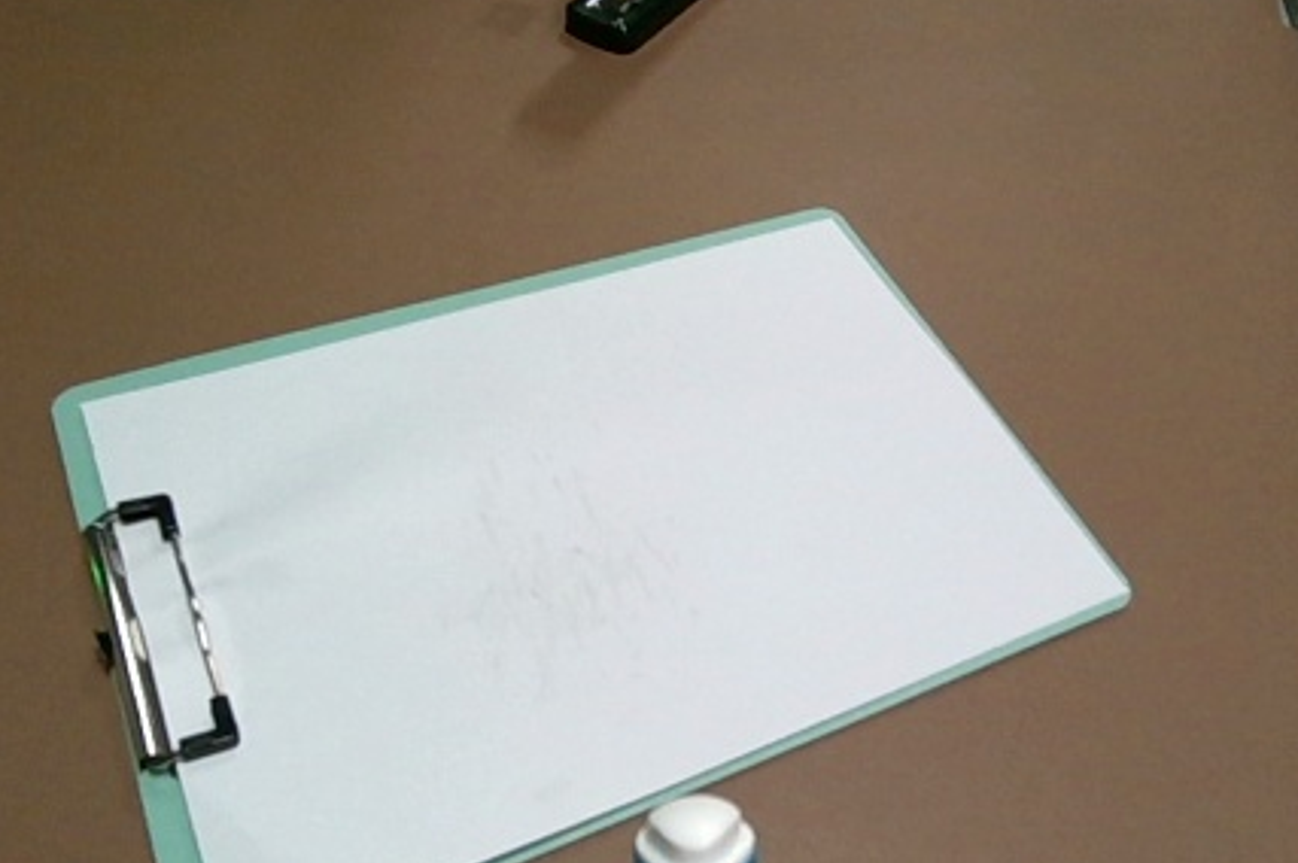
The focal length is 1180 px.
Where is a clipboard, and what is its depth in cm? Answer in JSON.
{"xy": [472, 575], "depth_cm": 37.5}
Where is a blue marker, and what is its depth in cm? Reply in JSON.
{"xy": [694, 843], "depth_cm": 14.2}
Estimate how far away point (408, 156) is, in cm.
49.9
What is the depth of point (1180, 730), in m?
0.378
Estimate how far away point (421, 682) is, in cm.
35.1
